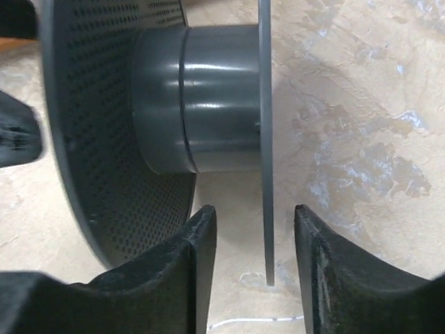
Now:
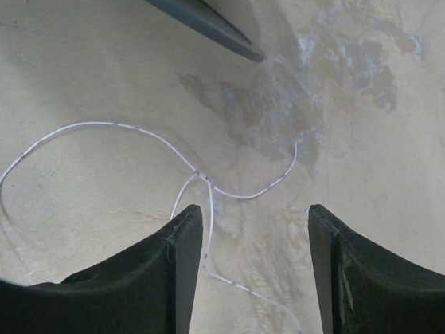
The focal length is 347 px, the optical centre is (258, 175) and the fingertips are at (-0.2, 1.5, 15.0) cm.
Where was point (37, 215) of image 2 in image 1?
out of view
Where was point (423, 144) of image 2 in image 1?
out of view
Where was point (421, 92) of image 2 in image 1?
out of view
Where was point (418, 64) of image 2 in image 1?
[425, 134]
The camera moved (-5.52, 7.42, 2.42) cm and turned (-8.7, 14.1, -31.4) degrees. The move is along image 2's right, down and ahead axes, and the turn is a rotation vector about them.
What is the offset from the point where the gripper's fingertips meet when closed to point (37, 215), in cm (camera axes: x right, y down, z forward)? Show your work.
Same point in image 1: out of view, so can't triangulate
Depth ≈ 21.6 cm
Right of the camera = (x − centre x) × depth ÷ focal length = (37 − 258) × 21.6 ÷ 347 = -13.8 cm
Down from the camera = (y − centre y) × depth ÷ focal length = (215 − 175) × 21.6 ÷ 347 = 2.5 cm
Offset = (right, down, depth) − fingertips = (-13.8, 2.5, 21.6) − (-0.2, 1.5, 15.0) = (-13.6, 1.0, 6.6) cm
Between the fingers? no
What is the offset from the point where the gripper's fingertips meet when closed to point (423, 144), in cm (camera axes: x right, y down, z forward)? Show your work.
Same point in image 1: out of view, so can't triangulate
Depth ≈ 29.2 cm
Right of the camera = (x − centre x) × depth ÷ focal length = (423 − 258) × 29.2 ÷ 347 = 13.9 cm
Down from the camera = (y − centre y) × depth ÷ focal length = (144 − 175) × 29.2 ÷ 347 = -2.6 cm
Offset = (right, down, depth) − fingertips = (13.9, -2.6, 29.2) − (-0.2, 1.5, 15.0) = (14.1, -4.1, 14.2) cm
Between the fingers? no
